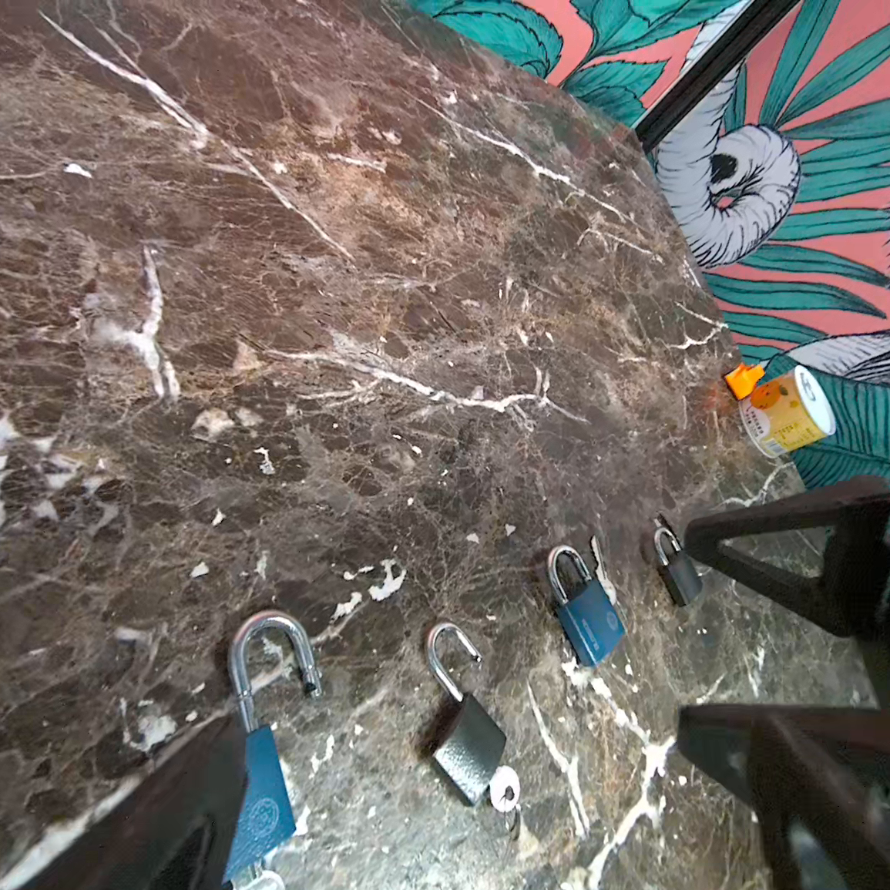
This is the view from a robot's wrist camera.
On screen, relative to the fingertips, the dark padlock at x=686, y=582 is higher.
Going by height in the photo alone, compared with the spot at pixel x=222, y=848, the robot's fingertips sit higher.
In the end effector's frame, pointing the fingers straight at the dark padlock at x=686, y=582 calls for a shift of 14.5 cm right and 16.0 cm down.
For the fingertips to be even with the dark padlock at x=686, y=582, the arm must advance 22.8 cm.
